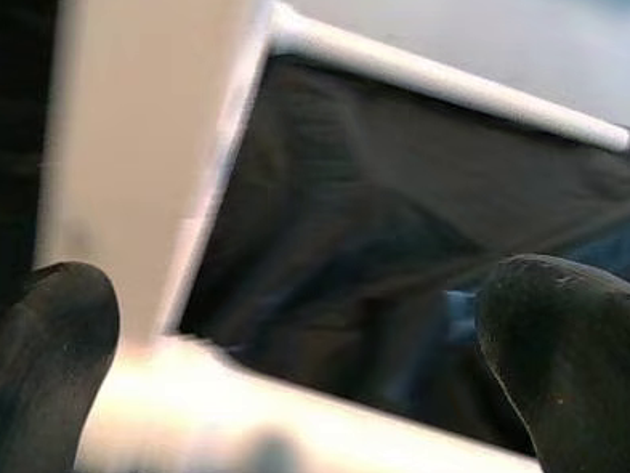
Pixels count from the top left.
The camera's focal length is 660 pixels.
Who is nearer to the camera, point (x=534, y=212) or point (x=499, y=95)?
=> point (x=534, y=212)
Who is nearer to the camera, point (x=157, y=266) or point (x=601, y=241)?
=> point (x=157, y=266)
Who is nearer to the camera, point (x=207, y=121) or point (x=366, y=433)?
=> point (x=207, y=121)
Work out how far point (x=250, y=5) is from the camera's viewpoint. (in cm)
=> ~14.5 cm
